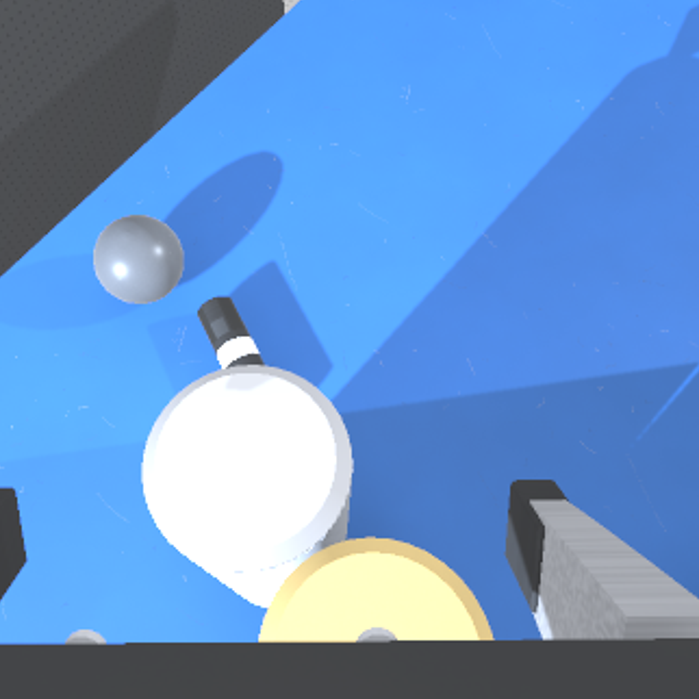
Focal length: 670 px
Let me know how far beyond the ball at (137, 259) the spot at pixel (311, 1) sits along the viewing direction.
About 12.9cm.
does the spot at pixel (478, 500) exceed 50cm in distance from the camera
No
What distance is there between the ball at (137, 259) and the can at (250, 476)?
I'd say 17.0cm.
